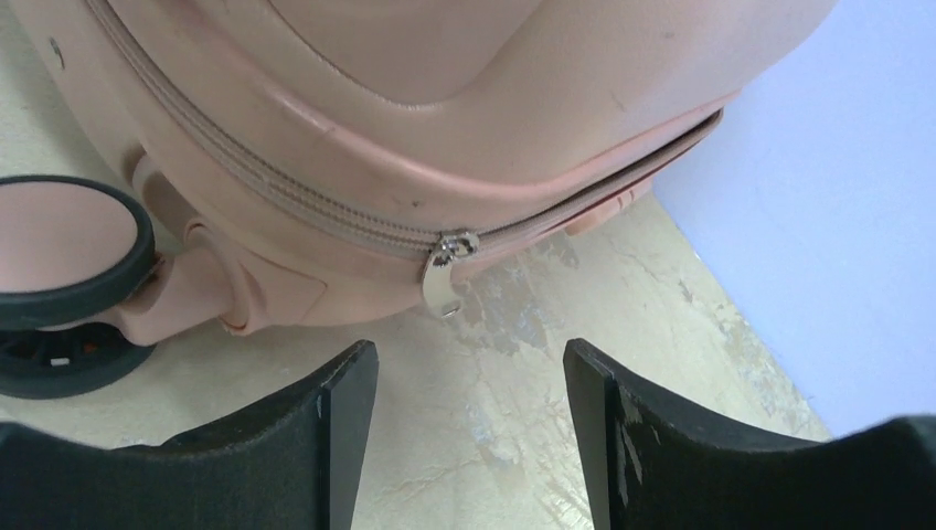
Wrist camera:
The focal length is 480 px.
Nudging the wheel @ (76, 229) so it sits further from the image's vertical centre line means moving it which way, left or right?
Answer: left
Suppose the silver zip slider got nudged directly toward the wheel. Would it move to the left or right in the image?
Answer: left
